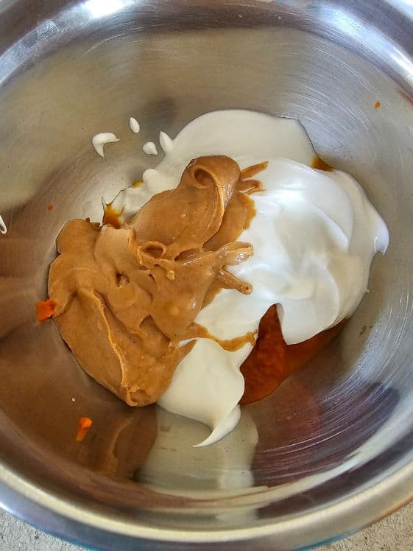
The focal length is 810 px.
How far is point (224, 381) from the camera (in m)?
0.351
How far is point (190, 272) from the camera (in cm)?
34.2
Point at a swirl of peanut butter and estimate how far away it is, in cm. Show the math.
Pixel: (150, 278)
Edge pixels: (84, 368), (236, 165)
Size in pixels = sqrt((236 - 84)^2 + (368 - 165)^2) = 254 px
True size: about 11.0 cm
Distance = focal length * true size / size in pixels = 810 * 11.0 / 254 = 35.1 cm
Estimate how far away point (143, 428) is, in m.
0.352
